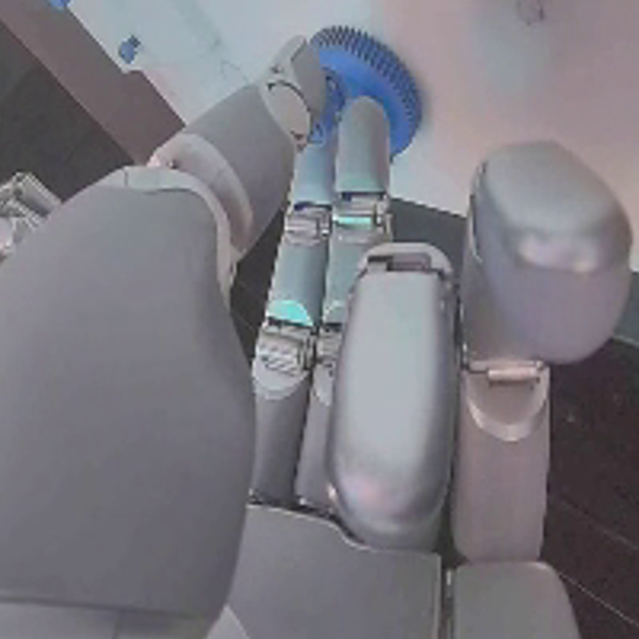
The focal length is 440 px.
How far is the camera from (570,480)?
1.927 ft

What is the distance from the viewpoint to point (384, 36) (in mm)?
161

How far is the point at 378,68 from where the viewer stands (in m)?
0.16

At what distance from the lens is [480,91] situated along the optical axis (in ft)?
0.51

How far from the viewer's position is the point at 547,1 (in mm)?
110

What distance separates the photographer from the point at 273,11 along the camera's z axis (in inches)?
7.20

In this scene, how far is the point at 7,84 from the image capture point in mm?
935

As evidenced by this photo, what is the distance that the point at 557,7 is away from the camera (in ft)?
0.36

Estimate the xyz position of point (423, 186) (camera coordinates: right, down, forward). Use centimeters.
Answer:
(5.7, -5.6, 23.0)

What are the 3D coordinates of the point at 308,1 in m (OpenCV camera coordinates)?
(-0.001, -0.108, 0.166)

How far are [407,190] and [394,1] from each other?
0.10 meters

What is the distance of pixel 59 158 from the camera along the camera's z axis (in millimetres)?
1106

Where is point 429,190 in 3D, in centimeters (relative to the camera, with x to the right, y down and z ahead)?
(6.0, -5.4, 22.8)
